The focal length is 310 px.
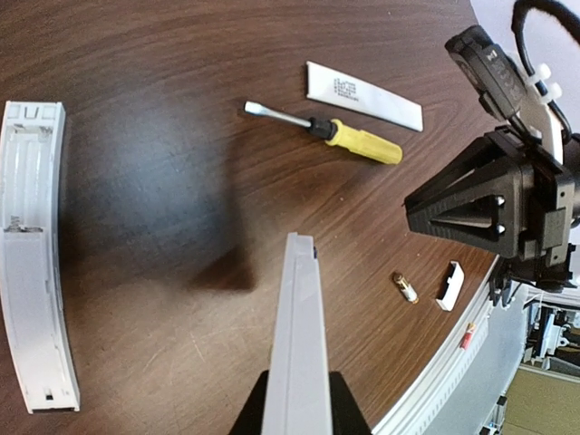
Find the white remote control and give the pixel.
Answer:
[299,335]

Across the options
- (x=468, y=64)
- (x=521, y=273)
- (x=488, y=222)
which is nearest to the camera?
(x=468, y=64)

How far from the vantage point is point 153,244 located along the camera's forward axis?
15.4cm

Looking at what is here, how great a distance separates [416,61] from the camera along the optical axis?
29.3 centimetres

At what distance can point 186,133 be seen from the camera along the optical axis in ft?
0.528

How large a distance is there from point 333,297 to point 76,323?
0.593 feet

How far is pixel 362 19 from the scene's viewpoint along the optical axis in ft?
0.790

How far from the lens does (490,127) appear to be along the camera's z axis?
0.435 m

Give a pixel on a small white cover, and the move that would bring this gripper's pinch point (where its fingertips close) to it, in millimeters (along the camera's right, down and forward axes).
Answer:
(449, 285), offset (182, 18, 240)

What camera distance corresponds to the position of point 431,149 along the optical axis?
1.019 feet

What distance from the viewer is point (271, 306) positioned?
0.200 m

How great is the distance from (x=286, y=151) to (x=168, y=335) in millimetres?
139

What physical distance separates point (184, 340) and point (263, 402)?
114mm

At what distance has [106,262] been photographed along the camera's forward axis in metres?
0.139

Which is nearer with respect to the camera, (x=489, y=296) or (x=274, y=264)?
(x=274, y=264)

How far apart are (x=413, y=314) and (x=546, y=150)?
0.718ft

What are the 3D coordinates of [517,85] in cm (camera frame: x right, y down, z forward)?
(11.9, -7.6, 12.4)

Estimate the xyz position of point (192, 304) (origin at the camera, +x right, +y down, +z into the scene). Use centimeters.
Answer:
(-6.2, 4.6, 16.9)

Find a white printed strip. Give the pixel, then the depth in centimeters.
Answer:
[362, 95], 23.6 centimeters

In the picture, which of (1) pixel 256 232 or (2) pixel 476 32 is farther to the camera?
(1) pixel 256 232

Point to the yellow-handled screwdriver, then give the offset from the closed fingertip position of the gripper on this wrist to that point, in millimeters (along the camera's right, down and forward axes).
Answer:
(349, 138), offset (36, -117, 119)
